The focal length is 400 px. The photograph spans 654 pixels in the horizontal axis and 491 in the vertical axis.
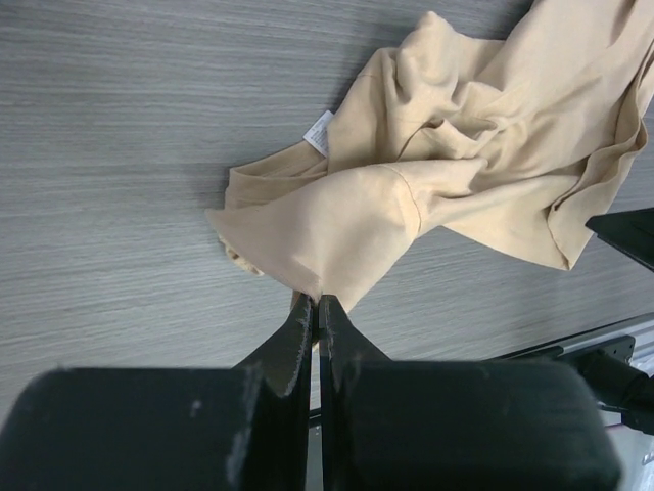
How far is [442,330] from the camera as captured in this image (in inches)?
17.15

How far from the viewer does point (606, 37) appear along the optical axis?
1.382ft

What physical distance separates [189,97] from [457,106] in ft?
0.650

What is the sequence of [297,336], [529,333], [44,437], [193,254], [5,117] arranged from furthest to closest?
1. [529,333]
2. [193,254]
3. [5,117]
4. [297,336]
5. [44,437]

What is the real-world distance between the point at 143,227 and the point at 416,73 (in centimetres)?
22.1

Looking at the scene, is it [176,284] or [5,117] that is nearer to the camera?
[5,117]

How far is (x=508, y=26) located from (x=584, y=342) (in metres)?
0.434

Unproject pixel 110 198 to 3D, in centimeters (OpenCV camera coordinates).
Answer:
(-14.6, -3.3, 26.8)

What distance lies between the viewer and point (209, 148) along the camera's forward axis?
288mm

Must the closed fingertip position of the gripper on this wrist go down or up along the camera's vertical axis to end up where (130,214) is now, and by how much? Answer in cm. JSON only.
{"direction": "up", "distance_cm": 4.1}

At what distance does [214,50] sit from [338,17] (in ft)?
0.328

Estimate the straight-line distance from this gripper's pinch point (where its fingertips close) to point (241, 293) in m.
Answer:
0.189

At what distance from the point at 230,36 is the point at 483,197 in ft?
0.806

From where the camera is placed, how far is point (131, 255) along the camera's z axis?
0.926 ft

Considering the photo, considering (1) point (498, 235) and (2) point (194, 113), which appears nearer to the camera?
(2) point (194, 113)

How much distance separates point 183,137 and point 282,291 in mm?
143

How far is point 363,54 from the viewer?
12.57 inches

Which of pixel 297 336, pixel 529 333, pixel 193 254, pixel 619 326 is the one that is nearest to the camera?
pixel 297 336

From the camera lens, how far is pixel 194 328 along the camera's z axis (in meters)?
0.316

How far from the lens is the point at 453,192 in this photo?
0.333 metres

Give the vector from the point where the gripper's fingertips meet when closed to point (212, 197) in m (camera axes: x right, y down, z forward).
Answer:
(-0.082, -0.055, 0.147)

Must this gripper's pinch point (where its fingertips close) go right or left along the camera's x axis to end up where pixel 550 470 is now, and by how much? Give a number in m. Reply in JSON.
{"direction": "right", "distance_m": 0.019}

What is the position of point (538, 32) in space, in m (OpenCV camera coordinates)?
(0.186, -0.191, 0.352)

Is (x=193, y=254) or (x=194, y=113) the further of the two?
(x=193, y=254)

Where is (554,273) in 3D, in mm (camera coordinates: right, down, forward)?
(282, 32, 495)

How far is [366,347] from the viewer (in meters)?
0.091

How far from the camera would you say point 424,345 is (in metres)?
0.429
